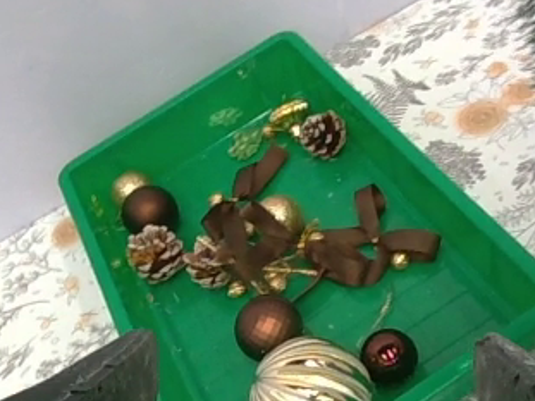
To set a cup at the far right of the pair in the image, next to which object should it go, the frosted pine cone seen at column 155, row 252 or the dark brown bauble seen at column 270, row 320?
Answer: the dark brown bauble
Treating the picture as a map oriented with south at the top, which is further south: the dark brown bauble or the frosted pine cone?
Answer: the frosted pine cone
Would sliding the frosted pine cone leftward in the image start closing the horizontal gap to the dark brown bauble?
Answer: no
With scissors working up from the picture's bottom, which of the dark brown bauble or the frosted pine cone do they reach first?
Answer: the dark brown bauble
